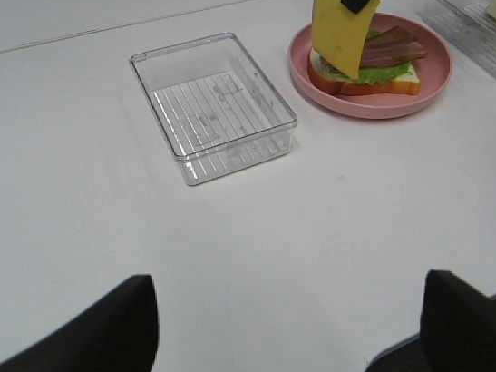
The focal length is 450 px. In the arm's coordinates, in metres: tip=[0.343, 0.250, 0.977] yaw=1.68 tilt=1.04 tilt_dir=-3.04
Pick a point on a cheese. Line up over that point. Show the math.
Cheese: at (339, 29)
Where the gripper would land: below the picture
Gap right in the picture ≈ 0.063 m
Gap up in the picture ≈ 0.398 m
Picture right, in the arm's axes = (cos(yaw), sin(yaw)) = (cos(1.68), sin(1.68)) = (-0.109, 0.994)
Picture up, in the arm's axes = (-sin(yaw), cos(yaw)) = (-0.994, -0.109)
Move = gap right × picture right + gap up × picture up = 0.063 × (-0.109, 0.994) + 0.398 × (-0.994, -0.109) = (-0.402, 0.019) m
Target = tip + move = (0.343, 0.250) + (-0.402, 0.019) = (-0.059, 0.269) m
Distance to move = √((-0.402)² + 0.019²) = 0.402 m
Already lined up (within 0.02 m)? 0.402 ≥ 0.02, so no
